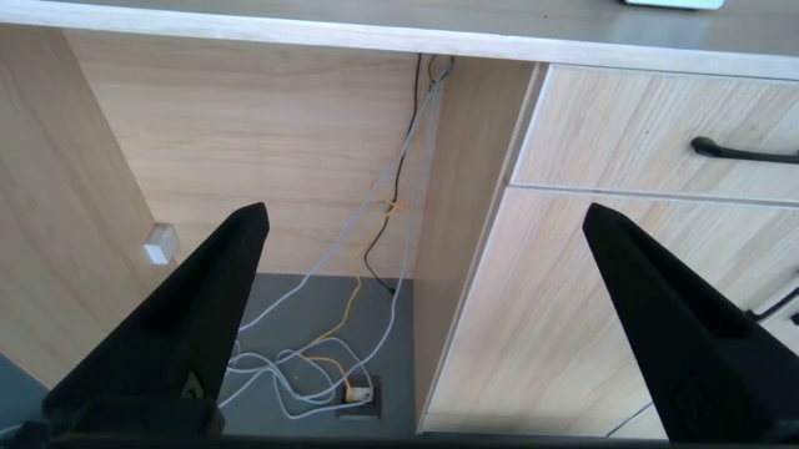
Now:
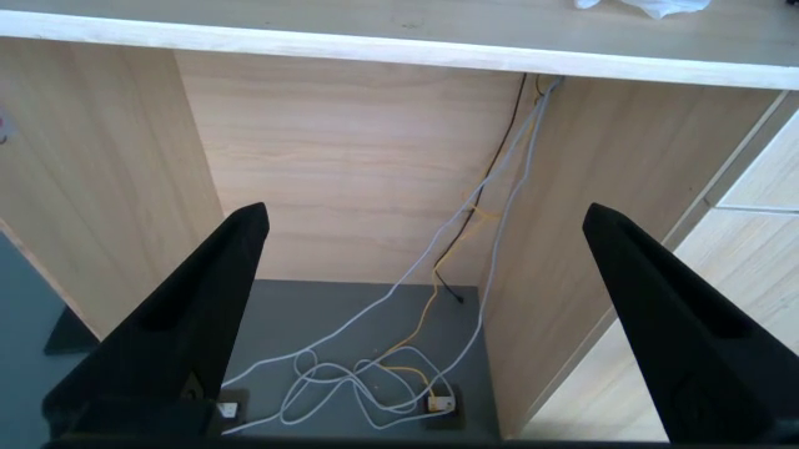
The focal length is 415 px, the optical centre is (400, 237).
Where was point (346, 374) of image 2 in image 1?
[266, 364]
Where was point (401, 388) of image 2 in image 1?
[320, 378]
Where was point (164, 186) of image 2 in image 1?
[56, 171]
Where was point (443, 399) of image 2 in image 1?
[362, 390]
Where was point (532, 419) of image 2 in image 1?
[429, 409]
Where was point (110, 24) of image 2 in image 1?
out of view
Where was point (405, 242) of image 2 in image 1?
[332, 233]
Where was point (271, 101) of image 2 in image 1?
[172, 89]
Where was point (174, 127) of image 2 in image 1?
[70, 114]
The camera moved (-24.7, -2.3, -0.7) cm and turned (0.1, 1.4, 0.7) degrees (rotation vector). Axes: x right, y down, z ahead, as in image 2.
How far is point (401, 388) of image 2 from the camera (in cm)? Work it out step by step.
In image 1: (320, 378)
Lens distortion: small
With the camera's turn undone = (320, 378) rotated by (-0.1, -1.4, -0.7) degrees = (311, 381)
Parallax in x = 311 - 401 = -90 px
Pixels from centre = 311 - 400 = -89 px
Depth = (focal length * move right - pixels from centre * move ahead) / parallax = (415 * (-24.7) - (-89) * (-0.7)) / (-90) = (-10250.5 - 62.3) / (-90) = -10312.8 / (-90) = 114.6 cm
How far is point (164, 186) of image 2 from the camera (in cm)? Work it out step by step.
In image 1: (56, 171)
Lens distortion: small
With the camera's turn undone = (56, 171) rotated by (-0.1, -1.4, -0.7) degrees = (38, 175)
Parallax in x = 38 - 164 = -126 px
Pixels from centre = 38 - 400 = -362 px
Depth = (focal length * move right - pixels from centre * move ahead) / parallax = (415 * (-24.7) - (-362) * (-0.7)) / (-126) = (-10250.5 - 253.4) / (-126) = -10503.9 / (-126) = 83.4 cm
